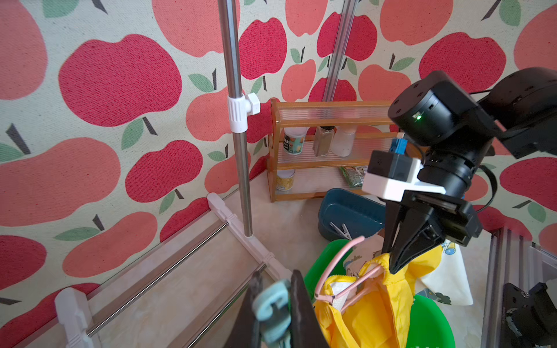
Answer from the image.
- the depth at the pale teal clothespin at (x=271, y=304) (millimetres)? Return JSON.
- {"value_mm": 71}
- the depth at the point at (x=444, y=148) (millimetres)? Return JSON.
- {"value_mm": 220}
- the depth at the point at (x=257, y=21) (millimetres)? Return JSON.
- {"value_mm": 486}
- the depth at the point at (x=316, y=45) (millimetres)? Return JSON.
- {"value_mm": 681}
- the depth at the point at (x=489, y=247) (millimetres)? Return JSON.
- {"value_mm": 595}
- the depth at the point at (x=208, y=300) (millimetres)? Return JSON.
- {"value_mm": 461}
